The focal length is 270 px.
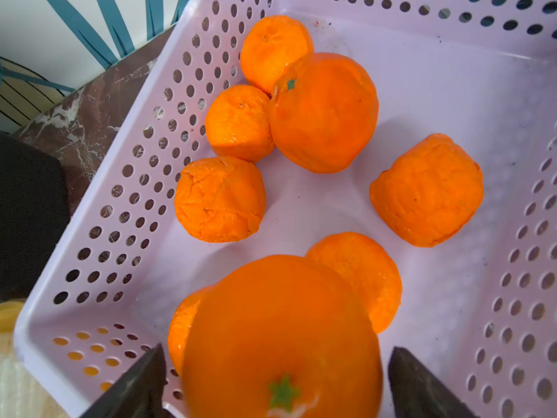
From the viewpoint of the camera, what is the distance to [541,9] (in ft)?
0.588

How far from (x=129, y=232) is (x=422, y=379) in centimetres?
20.2

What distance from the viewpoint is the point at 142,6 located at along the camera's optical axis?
0.309 meters

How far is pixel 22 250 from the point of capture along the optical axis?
0.212 meters

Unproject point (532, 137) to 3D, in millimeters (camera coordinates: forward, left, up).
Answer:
(192, -181, 48)

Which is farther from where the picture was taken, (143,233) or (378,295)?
(143,233)

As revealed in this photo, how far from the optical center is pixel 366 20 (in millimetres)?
241

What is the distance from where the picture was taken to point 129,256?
21.0 centimetres

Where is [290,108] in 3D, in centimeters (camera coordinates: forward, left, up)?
(16.6, -0.7, 5.8)

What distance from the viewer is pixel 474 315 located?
0.570ft

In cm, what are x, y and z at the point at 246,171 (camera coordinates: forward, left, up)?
(18.3, 2.2, 2.4)

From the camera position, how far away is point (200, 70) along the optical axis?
21.2 centimetres

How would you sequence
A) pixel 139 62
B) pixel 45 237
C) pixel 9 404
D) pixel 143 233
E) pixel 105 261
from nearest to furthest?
pixel 9 404 < pixel 105 261 < pixel 143 233 < pixel 45 237 < pixel 139 62

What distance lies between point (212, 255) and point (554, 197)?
0.748 ft

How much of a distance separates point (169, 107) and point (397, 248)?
0.194 metres

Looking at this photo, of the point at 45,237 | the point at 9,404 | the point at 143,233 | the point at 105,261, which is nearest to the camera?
the point at 9,404

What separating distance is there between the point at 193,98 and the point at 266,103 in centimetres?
5.8

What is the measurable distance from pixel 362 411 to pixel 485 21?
258 millimetres

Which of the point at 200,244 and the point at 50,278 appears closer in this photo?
the point at 50,278

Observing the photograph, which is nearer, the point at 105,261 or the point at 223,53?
the point at 105,261

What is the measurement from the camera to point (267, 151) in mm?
218

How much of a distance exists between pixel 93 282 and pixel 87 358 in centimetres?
4.8

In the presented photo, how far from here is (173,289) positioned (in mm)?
225
